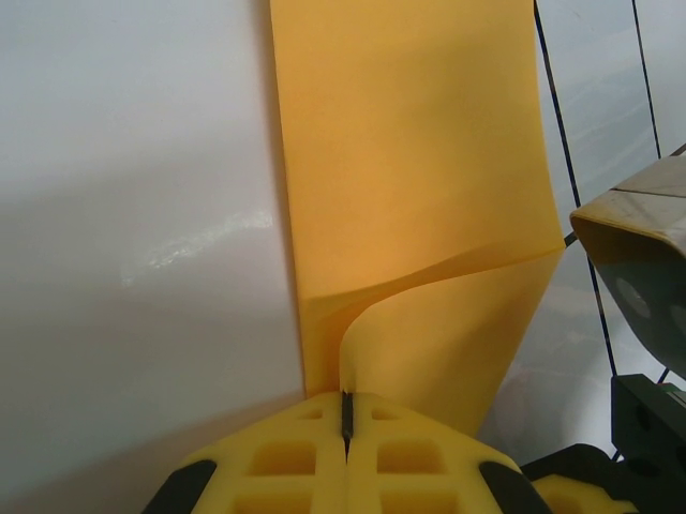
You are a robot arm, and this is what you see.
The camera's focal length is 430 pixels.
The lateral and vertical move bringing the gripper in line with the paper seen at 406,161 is 15 mm right and 47 mm up.
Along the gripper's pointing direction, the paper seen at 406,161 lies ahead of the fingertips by 38 mm.
